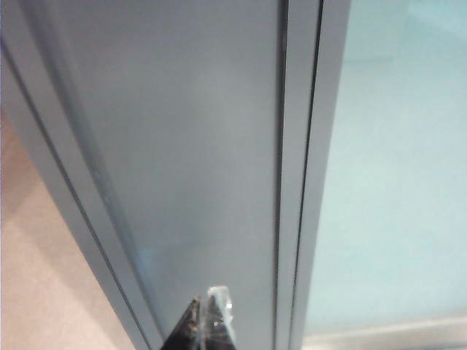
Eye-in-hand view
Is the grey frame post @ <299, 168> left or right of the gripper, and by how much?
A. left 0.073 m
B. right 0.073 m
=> B
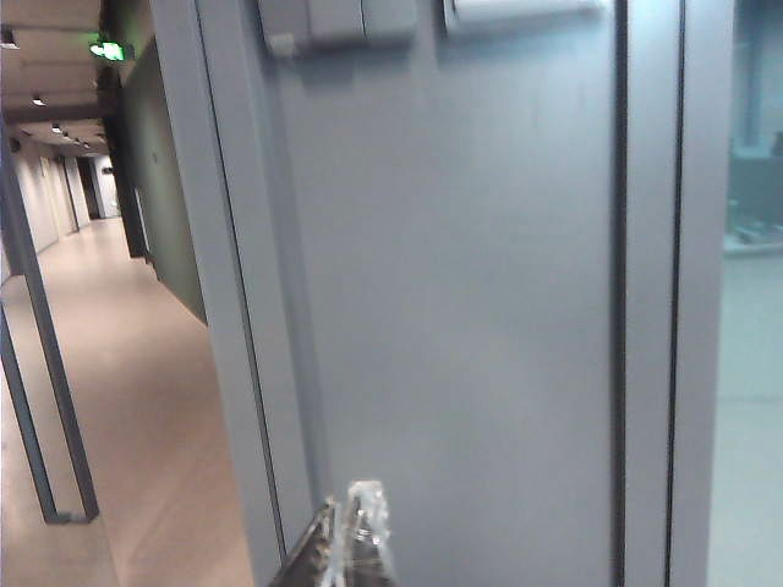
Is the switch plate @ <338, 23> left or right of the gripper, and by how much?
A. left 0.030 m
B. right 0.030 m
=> A
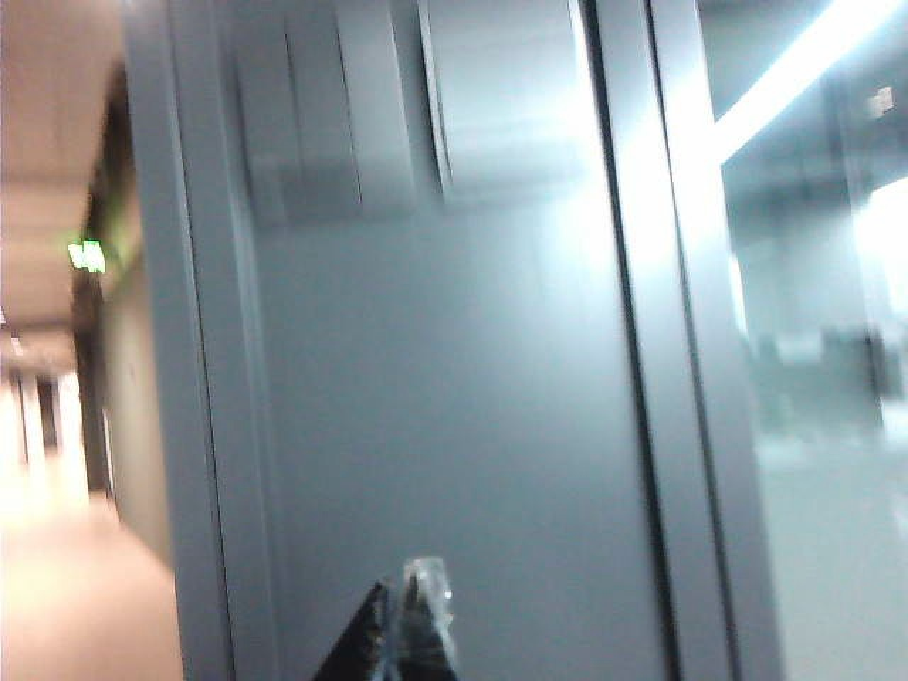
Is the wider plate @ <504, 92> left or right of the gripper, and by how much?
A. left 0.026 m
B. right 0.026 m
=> B
